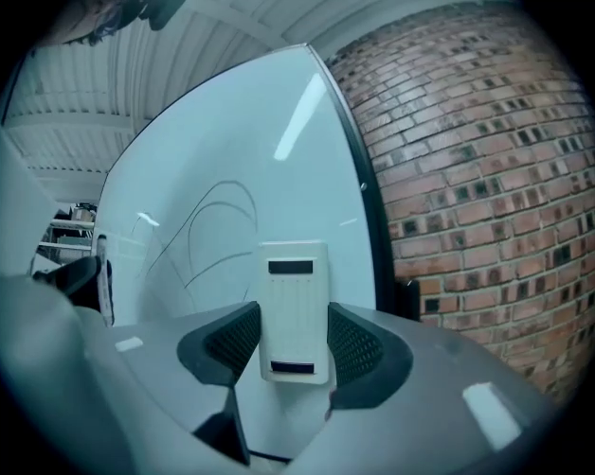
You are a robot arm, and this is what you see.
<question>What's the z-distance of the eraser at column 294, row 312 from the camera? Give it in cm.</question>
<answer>The depth is 9.3 cm.</answer>
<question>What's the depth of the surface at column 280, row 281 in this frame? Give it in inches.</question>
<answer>3.8 in or so.</answer>
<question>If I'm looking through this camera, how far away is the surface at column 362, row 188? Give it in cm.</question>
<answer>12.7 cm.</answer>
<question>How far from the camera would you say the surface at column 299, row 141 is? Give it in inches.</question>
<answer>Roughly 5.8 in.</answer>
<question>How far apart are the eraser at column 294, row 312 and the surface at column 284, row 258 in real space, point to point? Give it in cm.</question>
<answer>Straight line: 3.8 cm.</answer>
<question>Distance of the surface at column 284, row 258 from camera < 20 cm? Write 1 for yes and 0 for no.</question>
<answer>1</answer>
